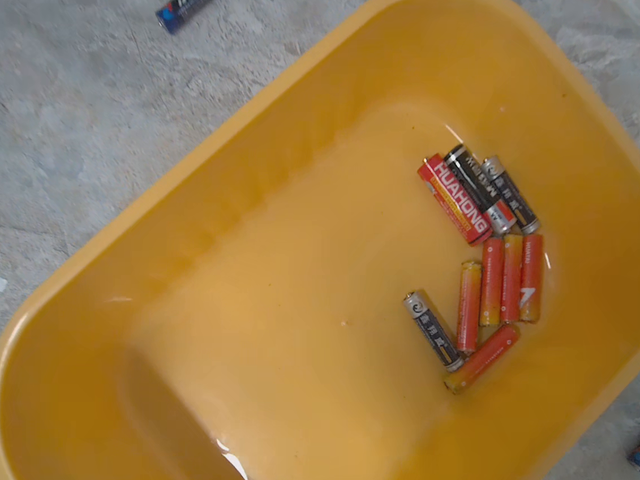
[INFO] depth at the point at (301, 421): 19.1 cm.
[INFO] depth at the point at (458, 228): 20.5 cm.
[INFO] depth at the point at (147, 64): 22.7 cm.
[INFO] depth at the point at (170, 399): 19.2 cm.
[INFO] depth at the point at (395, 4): 15.6 cm.
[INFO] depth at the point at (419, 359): 19.6 cm.
